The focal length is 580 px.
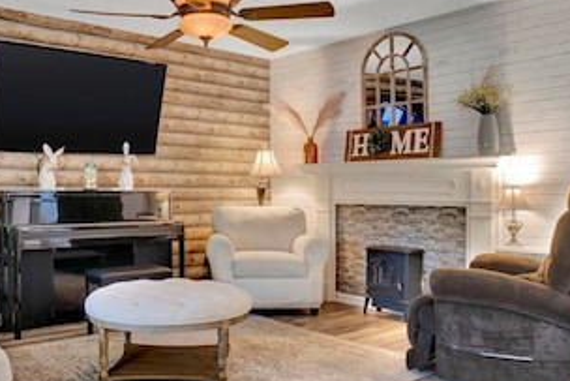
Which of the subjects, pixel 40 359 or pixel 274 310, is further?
pixel 274 310

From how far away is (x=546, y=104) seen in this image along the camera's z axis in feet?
14.6

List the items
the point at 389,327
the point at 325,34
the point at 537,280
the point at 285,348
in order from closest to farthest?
the point at 537,280, the point at 285,348, the point at 389,327, the point at 325,34

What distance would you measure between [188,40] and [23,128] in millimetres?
1863

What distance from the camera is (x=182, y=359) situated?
3389 mm

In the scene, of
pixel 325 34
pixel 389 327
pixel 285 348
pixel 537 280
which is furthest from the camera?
pixel 325 34

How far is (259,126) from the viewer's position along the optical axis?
6474 mm

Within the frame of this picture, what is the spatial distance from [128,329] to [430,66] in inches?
140

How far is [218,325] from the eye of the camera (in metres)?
2.97

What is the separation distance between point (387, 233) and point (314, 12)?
9.10 ft

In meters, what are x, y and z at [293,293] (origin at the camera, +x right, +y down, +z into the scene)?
(0.05, 0.89, 4.96)

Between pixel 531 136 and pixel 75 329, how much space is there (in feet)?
12.4

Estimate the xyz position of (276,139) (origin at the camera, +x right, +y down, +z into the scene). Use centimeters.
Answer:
(-12, -57, 653)

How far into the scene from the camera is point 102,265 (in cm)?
476

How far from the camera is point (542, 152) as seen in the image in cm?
445

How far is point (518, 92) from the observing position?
4.58 m

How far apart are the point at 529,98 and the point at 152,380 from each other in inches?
133

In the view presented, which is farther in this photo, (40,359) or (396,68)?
(396,68)

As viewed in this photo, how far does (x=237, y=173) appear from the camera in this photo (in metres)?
6.26

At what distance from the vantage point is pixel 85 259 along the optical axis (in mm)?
4651

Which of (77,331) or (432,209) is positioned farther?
(432,209)

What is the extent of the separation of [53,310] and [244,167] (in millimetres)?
2654

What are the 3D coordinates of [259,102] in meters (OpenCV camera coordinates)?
(-0.31, -0.98, 6.48)
